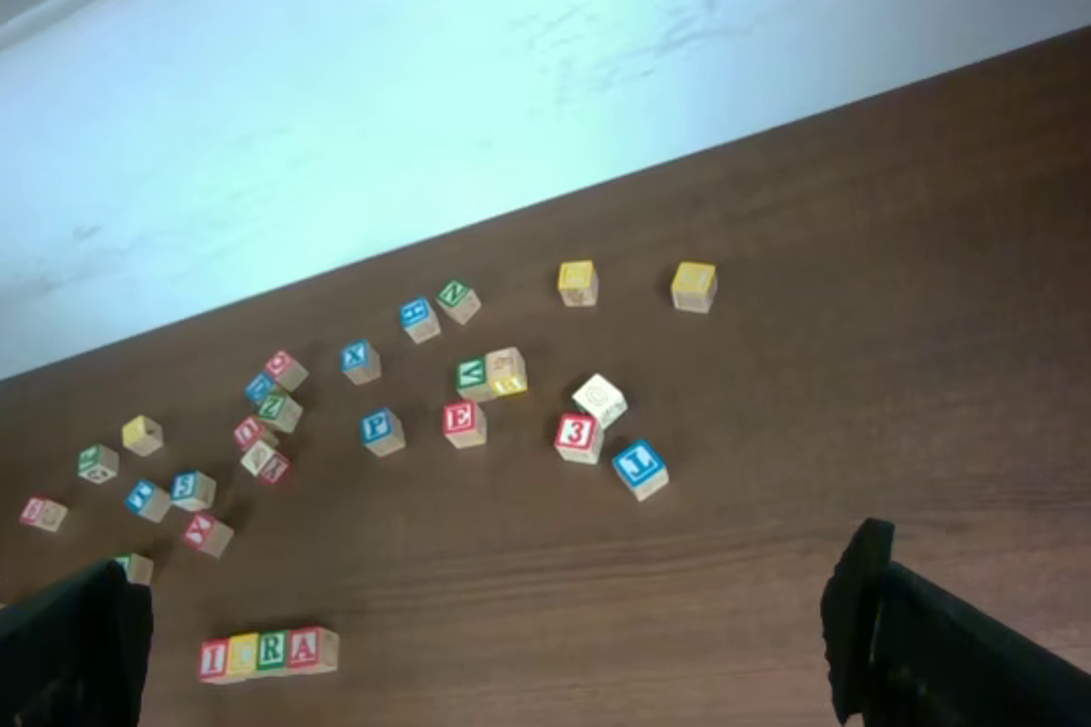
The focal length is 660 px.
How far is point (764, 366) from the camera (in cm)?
54.2
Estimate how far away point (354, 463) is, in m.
0.648
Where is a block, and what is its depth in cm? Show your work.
Position in the image: (637, 465)
Endpoints: (626, 448), (656, 489)
Apparent size = √((656 − 626)² + (489 − 448)²) = 51 px
Real size ≈ 3.8 cm
Distance from the camera = focal length × real size / apparent size = 660 × 3.8 / 51 = 49.2 cm
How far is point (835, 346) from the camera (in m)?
0.528
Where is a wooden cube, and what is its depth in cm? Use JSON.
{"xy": [578, 281], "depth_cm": 62.2}
